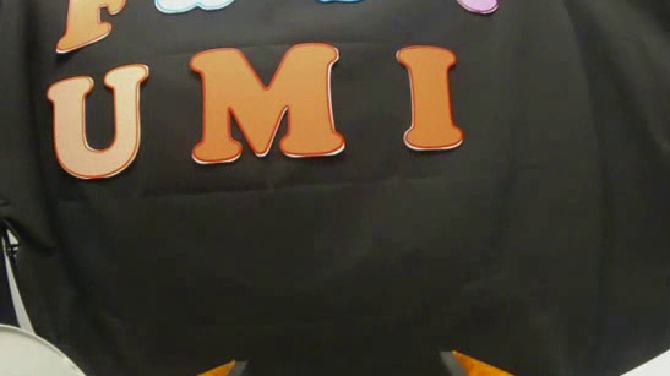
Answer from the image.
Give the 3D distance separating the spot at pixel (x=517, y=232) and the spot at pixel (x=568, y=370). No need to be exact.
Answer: 0.72 meters
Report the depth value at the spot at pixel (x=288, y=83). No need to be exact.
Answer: 1.10 meters
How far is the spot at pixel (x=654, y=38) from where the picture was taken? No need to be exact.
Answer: 0.90 meters
